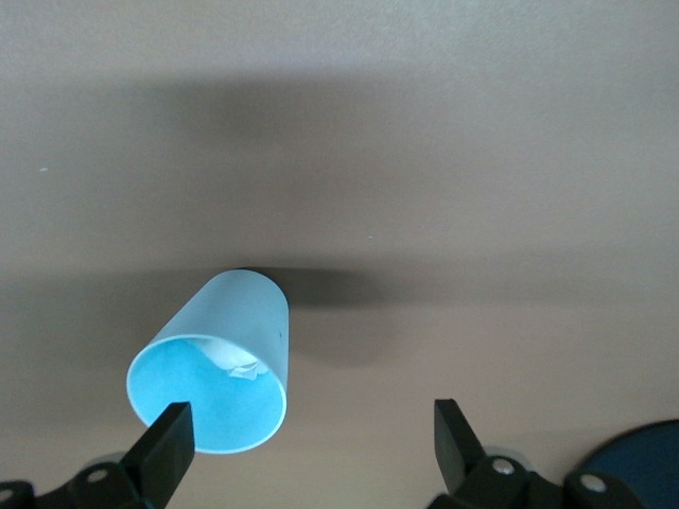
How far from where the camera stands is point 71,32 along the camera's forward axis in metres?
0.204

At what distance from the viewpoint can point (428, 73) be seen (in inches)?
8.14

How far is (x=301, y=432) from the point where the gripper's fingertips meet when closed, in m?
0.182

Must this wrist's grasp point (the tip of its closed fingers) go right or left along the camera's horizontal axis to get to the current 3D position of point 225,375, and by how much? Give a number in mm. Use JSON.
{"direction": "left", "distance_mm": 61}

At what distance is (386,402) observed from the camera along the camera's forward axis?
0.308 metres

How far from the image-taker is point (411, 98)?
212mm

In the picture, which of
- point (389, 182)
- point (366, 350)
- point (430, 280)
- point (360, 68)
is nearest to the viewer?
point (360, 68)

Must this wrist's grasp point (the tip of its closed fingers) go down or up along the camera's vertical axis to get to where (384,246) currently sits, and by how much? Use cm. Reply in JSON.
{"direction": "up", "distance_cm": 6.6}

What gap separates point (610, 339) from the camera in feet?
0.904

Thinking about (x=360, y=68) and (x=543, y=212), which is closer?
(x=360, y=68)

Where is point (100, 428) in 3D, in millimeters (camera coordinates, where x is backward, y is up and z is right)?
(-333, -141, -198)

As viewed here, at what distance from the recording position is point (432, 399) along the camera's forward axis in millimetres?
305

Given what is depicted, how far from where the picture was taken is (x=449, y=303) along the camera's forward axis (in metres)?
0.267

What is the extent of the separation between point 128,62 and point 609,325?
1.075 feet

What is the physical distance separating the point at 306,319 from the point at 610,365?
21.5cm

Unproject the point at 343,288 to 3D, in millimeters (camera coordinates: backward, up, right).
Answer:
(-265, -21, 1)

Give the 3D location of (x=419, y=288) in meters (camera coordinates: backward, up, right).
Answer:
(-0.263, -0.021, 0.049)

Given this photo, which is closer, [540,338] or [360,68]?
[360,68]

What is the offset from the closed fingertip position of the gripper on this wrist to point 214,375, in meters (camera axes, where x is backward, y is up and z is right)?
(-0.086, -0.013, -0.067)

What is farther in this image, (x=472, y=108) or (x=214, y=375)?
(x=214, y=375)

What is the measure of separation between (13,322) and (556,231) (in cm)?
36.7

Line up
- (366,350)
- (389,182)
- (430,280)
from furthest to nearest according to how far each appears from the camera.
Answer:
1. (366,350)
2. (430,280)
3. (389,182)

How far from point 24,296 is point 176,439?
0.217 meters

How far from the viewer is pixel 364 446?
33.1 cm

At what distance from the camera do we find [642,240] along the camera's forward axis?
9.54 inches

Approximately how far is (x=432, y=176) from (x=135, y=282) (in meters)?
0.200

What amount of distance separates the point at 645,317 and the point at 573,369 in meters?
0.057
